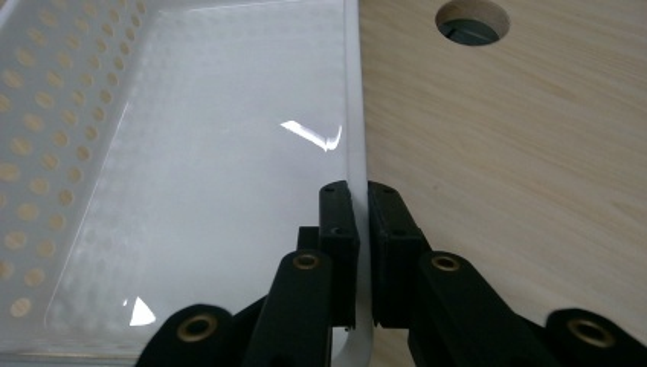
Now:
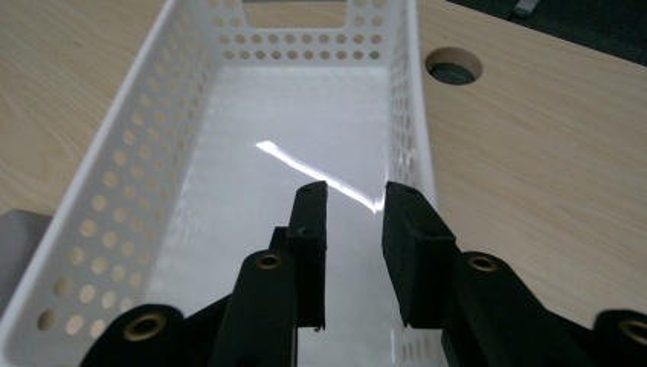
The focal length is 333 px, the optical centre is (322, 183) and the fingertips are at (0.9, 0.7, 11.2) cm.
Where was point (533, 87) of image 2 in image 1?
[577, 46]
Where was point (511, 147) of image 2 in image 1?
[548, 125]
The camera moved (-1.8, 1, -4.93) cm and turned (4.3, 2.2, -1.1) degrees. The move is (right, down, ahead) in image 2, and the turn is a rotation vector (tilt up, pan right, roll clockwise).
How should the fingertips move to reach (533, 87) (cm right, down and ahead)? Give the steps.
Same point in image 1: (577, 46)
Lens distortion: small
Corrected for the turn = (577, 46) rotated by (-4.3, -2.2, 1.1) degrees = (553, 82)
Shift in x = 553 − 533 = 20 px
Pixels from centre = 553 − 322 = 231 px
Depth = (focal length × move right − pixels from centre × move ahead) / shift = (333 × (-1.8) − 231 × (-4.93)) / 20 = (-599.4 − (-1138.83)) / 20 = 539.43 / 20 = 27.0 cm
Right of the camera = (x − centre x) × depth / focal length = (533 − 322) × 27.0 / 333 = 17.1 cm
Down from the camera = (y − centre y) × depth / focal length = (87 − 183) × 27.0 / 333 = -7.8 cm
Offset = (right, down, depth) − fingertips = (17.1, -7.8, 27.0) − (0.9, 0.7, 11.2) = (16.2, -8.5, 15.8) cm
Is that point where the fingertips would close? no
